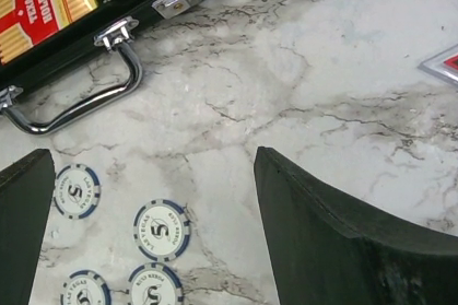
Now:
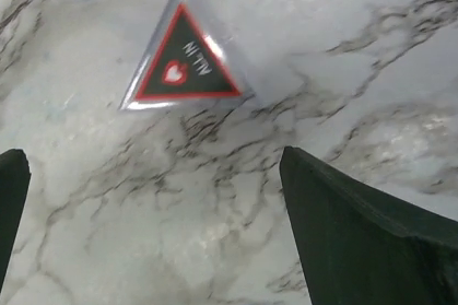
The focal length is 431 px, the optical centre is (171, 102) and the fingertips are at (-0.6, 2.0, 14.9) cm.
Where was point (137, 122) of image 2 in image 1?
[422, 83]
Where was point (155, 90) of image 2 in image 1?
out of view
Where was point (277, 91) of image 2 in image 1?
out of view
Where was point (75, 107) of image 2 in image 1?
[373, 42]
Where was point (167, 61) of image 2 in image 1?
out of view
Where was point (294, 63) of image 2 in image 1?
out of view
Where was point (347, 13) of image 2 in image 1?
out of view
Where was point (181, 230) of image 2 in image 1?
[398, 190]
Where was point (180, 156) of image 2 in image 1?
[443, 133]
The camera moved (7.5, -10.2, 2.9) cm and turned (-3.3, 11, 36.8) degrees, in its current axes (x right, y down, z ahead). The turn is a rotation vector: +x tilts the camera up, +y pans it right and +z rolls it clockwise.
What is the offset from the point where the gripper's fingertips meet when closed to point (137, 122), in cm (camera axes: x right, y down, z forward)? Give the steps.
Same point in image 1: (422, 83)
Lens distortion: small
Corrected for the turn = (422, 83) rotated by (3.3, -11, -36.8) degrees = (266, -51)
Parallax in y = -51 − 122 = -173 px
Pixels from centre = -51 − 102 = -153 px
Depth = (focal length × move down − pixels from centre × move ahead) ÷ parallax = (431 × (-10.2) − (-153) × 2.9) ÷ (-173) = (-4396.2 − (-443.7)) ÷ (-173) = -3952.5 ÷ (-173) = 22.8 cm
Right of the camera = (x − centre x) × depth ÷ focal length = (137 − 171) × 22.8 ÷ 431 = -1.8 cm
Down from the camera = (y − centre y) × depth ÷ focal length = (122 − 102) × 22.8 ÷ 431 = 1.1 cm
Offset = (right, down, depth) − fingertips = (-1.8, 1.1, 22.8) − (-0.6, 2.0, 14.9) = (-1.2, -0.9, 7.9) cm
Between the fingers? no
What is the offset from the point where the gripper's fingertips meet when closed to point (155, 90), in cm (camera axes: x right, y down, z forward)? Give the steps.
Same point in image 1: out of view, so can't triangulate
Estimated depth ≈ 21.3 cm
Right of the camera = (x − centre x) × depth ÷ focal length = (155 − 171) × 21.3 ÷ 431 = -0.8 cm
Down from the camera = (y − centre y) × depth ÷ focal length = (90 − 102) × 21.3 ÷ 431 = -0.6 cm
Offset = (right, down, depth) − fingertips = (-0.8, -0.6, 21.3) − (-0.6, 2.0, 14.9) = (-0.2, -2.6, 6.4) cm
Between the fingers? no
